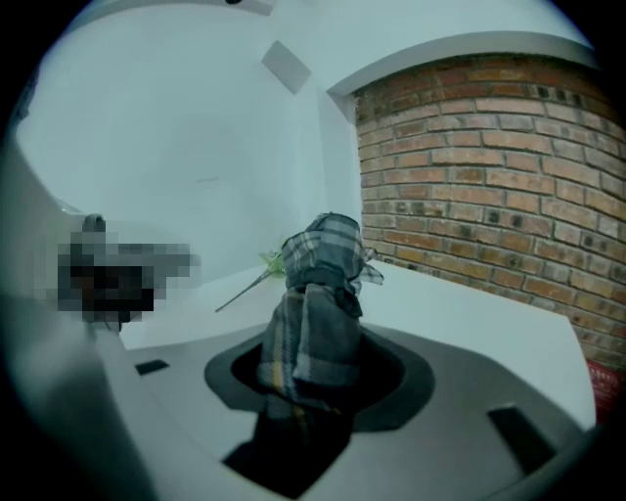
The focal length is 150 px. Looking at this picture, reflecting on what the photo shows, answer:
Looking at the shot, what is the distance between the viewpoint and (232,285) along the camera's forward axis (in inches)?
14.05

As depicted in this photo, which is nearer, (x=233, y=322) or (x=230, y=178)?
(x=233, y=322)

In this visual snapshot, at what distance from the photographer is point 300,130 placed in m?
0.526

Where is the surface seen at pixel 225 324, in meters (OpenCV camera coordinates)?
(-0.171, 0.139, 0.226)

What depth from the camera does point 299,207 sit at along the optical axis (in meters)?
0.641

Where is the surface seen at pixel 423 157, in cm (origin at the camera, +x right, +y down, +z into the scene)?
(35.9, -31.5, 39.6)

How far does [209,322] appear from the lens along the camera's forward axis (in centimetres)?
22.9

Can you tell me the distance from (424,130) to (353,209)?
419mm

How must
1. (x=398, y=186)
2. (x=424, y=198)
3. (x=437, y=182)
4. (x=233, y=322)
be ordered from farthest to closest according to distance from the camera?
1. (x=398, y=186)
2. (x=424, y=198)
3. (x=437, y=182)
4. (x=233, y=322)

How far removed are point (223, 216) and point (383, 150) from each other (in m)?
0.654

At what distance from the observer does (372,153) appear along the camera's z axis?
535 millimetres

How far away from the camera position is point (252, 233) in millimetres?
531

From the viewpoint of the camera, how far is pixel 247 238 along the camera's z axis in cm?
52.2

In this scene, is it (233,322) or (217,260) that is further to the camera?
(217,260)

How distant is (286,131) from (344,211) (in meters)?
0.432

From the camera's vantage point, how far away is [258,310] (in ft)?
0.862

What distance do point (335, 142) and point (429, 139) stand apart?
13.73 inches

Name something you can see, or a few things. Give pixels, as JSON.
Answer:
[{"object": "umbrella", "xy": [318, 293]}]
